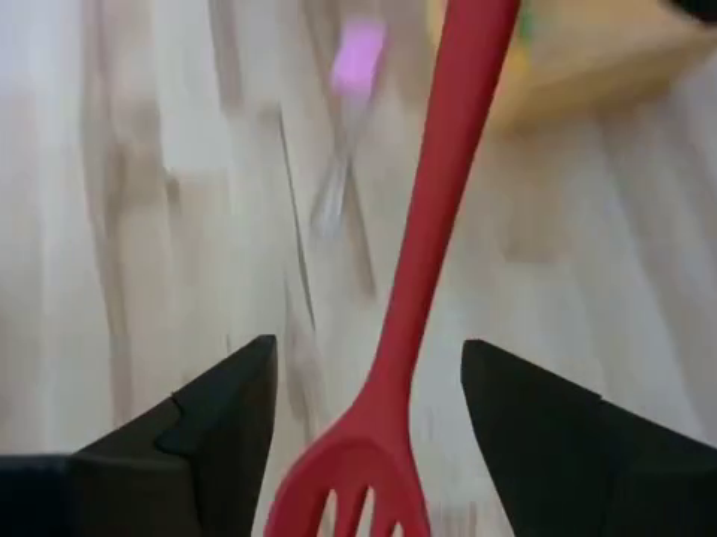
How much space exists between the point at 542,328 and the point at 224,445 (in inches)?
13.25

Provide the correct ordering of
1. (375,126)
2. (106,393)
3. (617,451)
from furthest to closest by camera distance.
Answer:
(375,126)
(106,393)
(617,451)

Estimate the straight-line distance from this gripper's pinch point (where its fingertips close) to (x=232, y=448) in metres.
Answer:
0.04

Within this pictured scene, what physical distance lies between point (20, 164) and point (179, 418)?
43.4cm

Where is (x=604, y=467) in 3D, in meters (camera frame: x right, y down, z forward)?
(0.031, 0.025, 0.062)

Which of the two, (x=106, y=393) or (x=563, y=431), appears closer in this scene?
(x=563, y=431)

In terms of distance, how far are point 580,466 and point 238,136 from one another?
39.4 centimetres

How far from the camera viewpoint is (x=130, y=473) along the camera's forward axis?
42 mm

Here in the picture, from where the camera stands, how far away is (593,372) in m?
0.36

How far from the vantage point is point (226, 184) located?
39.4 centimetres

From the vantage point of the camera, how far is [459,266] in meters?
0.38

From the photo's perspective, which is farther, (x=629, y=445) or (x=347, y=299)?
(x=347, y=299)

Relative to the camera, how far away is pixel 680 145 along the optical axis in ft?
1.39

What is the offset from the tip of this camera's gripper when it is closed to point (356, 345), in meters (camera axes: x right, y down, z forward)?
(-0.005, 0.036, 0.246)

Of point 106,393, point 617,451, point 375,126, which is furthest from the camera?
point 375,126

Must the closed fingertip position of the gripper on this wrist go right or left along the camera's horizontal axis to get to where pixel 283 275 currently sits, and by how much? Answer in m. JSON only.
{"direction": "left", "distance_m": 0.062}

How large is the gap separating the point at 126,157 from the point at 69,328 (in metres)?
0.15

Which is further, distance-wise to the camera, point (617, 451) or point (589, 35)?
point (589, 35)

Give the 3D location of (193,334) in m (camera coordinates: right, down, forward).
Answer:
(-0.123, 0.049, 0.352)

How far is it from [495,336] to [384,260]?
10.0 centimetres

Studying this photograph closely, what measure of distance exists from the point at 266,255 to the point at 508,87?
0.22m

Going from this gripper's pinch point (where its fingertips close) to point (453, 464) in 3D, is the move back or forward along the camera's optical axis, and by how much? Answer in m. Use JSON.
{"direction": "forward", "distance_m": 0.223}

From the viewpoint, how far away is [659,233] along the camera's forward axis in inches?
15.57

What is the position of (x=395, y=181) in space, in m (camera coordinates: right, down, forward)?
(0.029, -0.072, 0.402)

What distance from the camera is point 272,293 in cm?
36.5

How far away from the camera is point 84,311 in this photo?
1.158 ft

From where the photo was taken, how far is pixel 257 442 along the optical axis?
8.7cm
